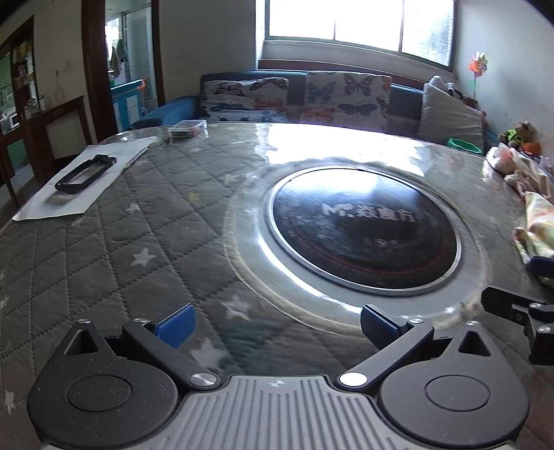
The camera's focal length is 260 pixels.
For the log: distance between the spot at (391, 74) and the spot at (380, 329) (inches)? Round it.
97
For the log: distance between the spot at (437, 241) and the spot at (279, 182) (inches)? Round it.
8
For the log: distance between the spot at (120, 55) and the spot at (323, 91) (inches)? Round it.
129
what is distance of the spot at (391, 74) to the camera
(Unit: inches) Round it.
69
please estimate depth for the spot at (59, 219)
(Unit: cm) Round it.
26
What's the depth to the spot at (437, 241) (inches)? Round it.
10
